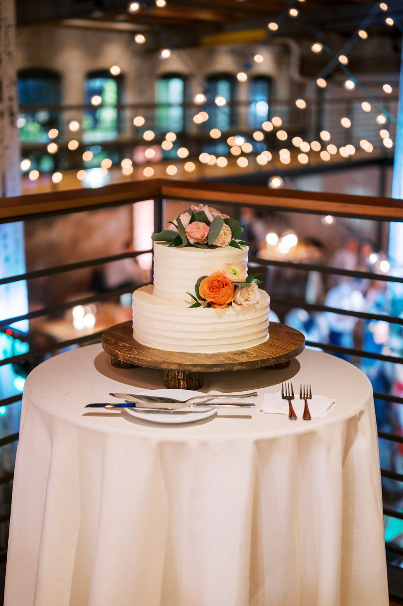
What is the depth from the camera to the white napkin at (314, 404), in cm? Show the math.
Edges: (262, 402), (330, 407)
Actual size parallel to the image plane ≈ 14.5 cm
Size in the image = sqrt((330 - 262)^2 + (407 - 402)^2) = 68 px
Focal length ≈ 650 px
Depth = focal length * actual size / size in the image = 650 * 14.5 / 68 = 138.6 cm
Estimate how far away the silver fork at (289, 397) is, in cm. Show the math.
Edges: (286, 382), (290, 420)
Actual size parallel to the image plane ≈ 8.3 cm
Size in the image = sqrt((290 - 286)^2 + (420 - 382)^2) = 38 px
Depth = focal length * actual size / size in the image = 650 * 8.3 / 38 = 142.0 cm
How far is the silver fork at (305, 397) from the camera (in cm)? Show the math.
Edges: (305, 384), (305, 420)
Actual size parallel to the image plane ≈ 7.8 cm
Size in the image = 420 - 384 = 36 px
Depth = focal length * actual size / size in the image = 650 * 7.8 / 36 = 140.8 cm
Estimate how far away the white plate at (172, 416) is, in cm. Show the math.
Edges: (125, 410), (217, 409)
Actual size parallel to the image plane ≈ 18.4 cm
Size in the image = sqrt((217 - 125)^2 + (410 - 409)^2) = 92 px
Depth = focal length * actual size / size in the image = 650 * 18.4 / 92 = 130.0 cm
